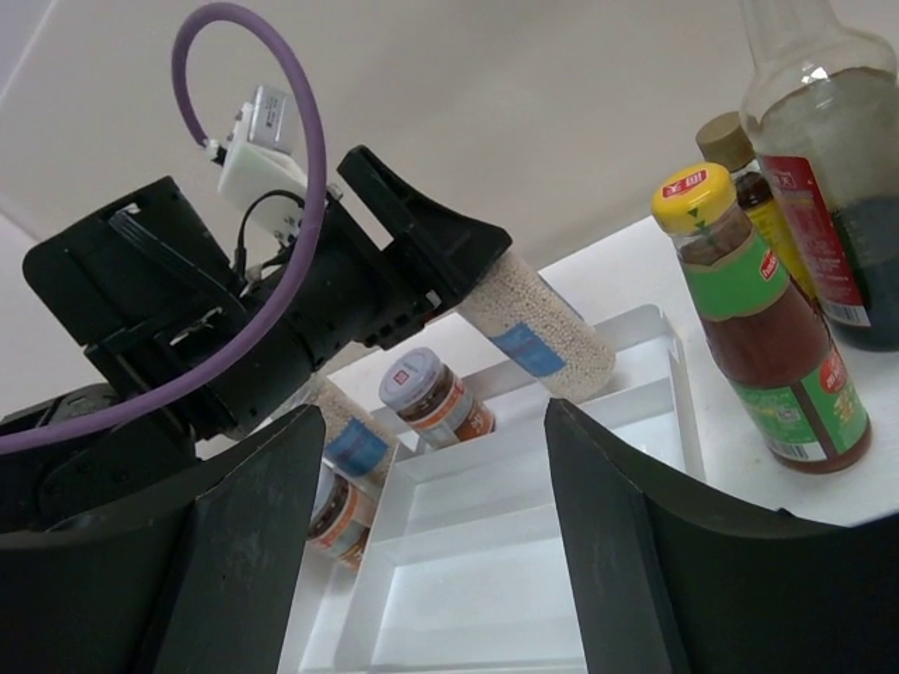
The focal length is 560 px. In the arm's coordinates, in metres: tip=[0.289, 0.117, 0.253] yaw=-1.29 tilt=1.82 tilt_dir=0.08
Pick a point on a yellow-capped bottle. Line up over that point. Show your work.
Yellow-capped bottle: at (752, 323)
Where the gripper would land: below the image
Offset right in the image ≈ 0.091 m
Offset up in the image ≈ 0.096 m
Image right, in the arm's axes = (cos(yaw), sin(yaw)) = (cos(-1.29), sin(-1.29)) = (0.277, -0.961)
Image up, in the arm's axes = (-sin(yaw), cos(yaw)) = (0.961, 0.277)
Move = offset right * image right + offset up * image up = 0.091 * (0.277, -0.961) + 0.096 * (0.961, 0.277) = (0.117, -0.061) m
Target = tip + move = (0.289, 0.117) + (0.117, -0.061) = (0.406, 0.056) m
Length of the move = sqrt(0.117^2 + (-0.061)^2) = 0.132 m
Lined up before the move (within 0.02 m)? 0.132 >= 0.02, so no
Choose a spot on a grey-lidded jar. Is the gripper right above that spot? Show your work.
Grey-lidded jar: at (541, 337)
Where the gripper would land: below the image
Offset right in the image ≈ -0.013 m
Offset up in the image ≈ 0.209 m
Image right, in the arm's axes = (cos(yaw), sin(yaw)) = (cos(-1.29), sin(-1.29)) = (0.277, -0.961)
Image up, in the arm's axes = (-sin(yaw), cos(yaw)) = (0.961, 0.277)
Move = offset right * image right + offset up * image up = -0.013 * (0.277, -0.961) + 0.209 * (0.961, 0.277) = (0.197, 0.070) m
Target = tip + move = (0.289, 0.117) + (0.197, 0.070) = (0.486, 0.187) m
Length of the move = sqrt(0.197^2 + 0.070^2) = 0.209 m
Lined up (within 0.02 m)? 0.209 >= 0.02, so no
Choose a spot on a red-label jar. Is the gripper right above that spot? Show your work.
Red-label jar: at (429, 398)
Where the gripper would land: below the image
Offset right in the image ≈ -0.128 m
Offset up in the image ≈ 0.250 m
Image right, in the arm's axes = (cos(yaw), sin(yaw)) = (cos(-1.29), sin(-1.29)) = (0.277, -0.961)
Image up, in the arm's axes = (-sin(yaw), cos(yaw)) = (0.961, 0.277)
Move = offset right * image right + offset up * image up = -0.128 * (0.277, -0.961) + 0.250 * (0.961, 0.277) = (0.205, 0.192) m
Target = tip + move = (0.289, 0.117) + (0.205, 0.192) = (0.494, 0.309) m
Length of the move = sqrt(0.205^2 + 0.192^2) = 0.281 m
Lined up (within 0.02 m)? 0.281 >= 0.02, so no
